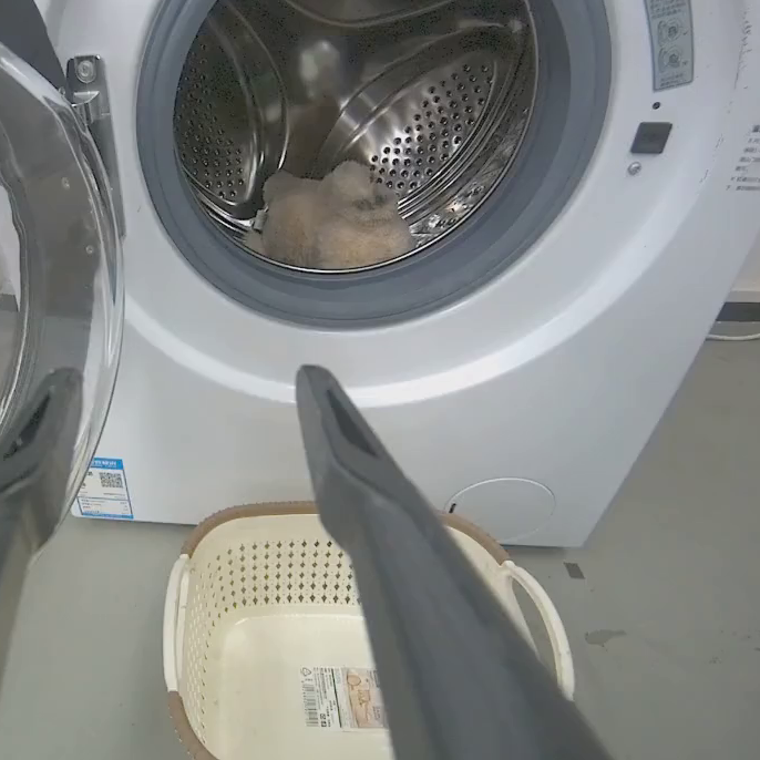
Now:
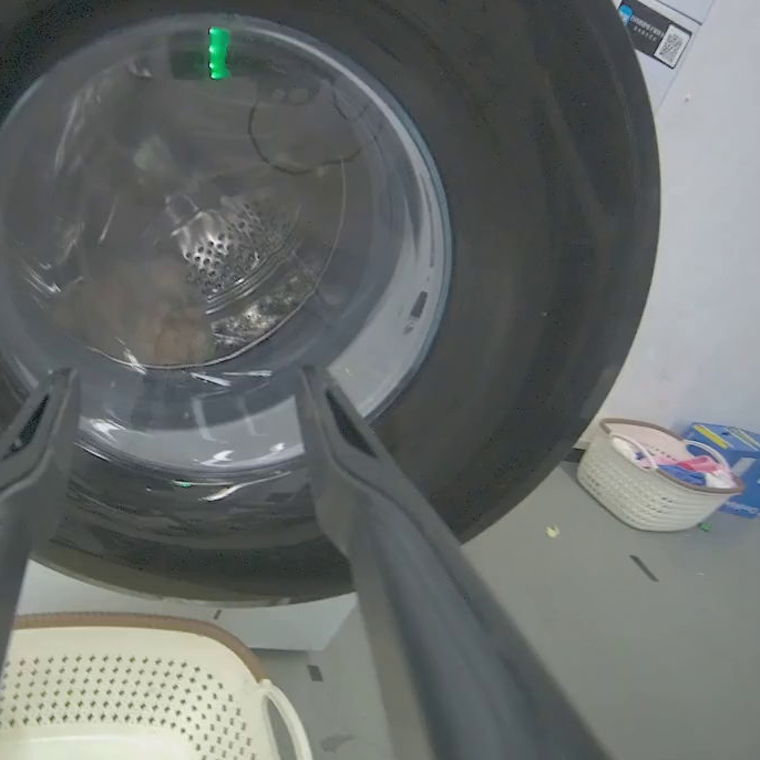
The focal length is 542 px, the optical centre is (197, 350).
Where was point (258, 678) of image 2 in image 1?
[501, 560]
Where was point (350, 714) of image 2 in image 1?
[619, 611]
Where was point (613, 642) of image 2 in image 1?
out of view
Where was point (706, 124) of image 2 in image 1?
out of view
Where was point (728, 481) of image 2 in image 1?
out of view
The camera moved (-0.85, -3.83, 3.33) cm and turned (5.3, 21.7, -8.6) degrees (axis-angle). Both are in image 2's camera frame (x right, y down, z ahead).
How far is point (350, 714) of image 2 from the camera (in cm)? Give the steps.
In image 1: (619, 611)
Lens distortion: too large to triangulate
Depth by eye ≈ 63.9 cm
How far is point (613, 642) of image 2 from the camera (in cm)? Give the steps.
In image 1: out of view, so can't triangulate
Depth by eye ≈ 84.1 cm
